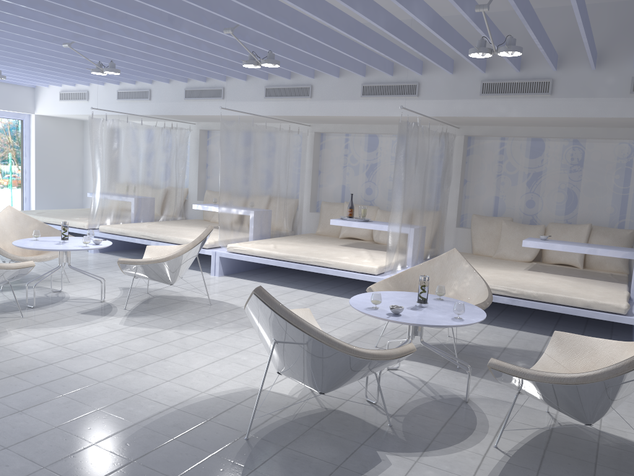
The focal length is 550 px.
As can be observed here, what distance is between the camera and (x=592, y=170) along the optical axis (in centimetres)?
646

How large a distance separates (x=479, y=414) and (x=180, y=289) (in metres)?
3.55

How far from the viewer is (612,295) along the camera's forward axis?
4.75 m

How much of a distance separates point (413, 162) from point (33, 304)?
149 inches

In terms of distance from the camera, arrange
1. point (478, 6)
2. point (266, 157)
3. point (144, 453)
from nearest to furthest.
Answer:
point (144, 453)
point (478, 6)
point (266, 157)

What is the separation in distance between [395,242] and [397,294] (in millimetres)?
1850

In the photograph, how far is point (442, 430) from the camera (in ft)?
9.52

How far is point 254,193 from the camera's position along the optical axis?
279 inches

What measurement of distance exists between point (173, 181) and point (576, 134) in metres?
5.85

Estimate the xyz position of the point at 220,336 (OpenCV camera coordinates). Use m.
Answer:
(-0.75, 0.77, 4.25)

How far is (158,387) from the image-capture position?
3.23 m

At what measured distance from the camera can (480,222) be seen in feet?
22.6

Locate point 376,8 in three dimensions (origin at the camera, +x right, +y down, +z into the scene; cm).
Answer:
(45, -173, 416)

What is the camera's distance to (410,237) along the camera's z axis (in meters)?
5.95

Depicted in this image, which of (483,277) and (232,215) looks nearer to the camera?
(483,277)

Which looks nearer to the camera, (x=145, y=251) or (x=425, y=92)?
(x=145, y=251)

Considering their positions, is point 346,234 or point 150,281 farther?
point 346,234

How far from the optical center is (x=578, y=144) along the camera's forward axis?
6519mm

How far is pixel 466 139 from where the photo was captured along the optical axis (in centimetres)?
709

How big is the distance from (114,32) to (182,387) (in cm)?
347

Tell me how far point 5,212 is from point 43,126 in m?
4.64

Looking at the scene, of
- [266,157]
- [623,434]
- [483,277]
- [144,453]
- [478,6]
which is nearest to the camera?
[144,453]

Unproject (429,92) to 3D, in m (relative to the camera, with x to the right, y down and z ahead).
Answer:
(1.26, -1.62, 6.14)
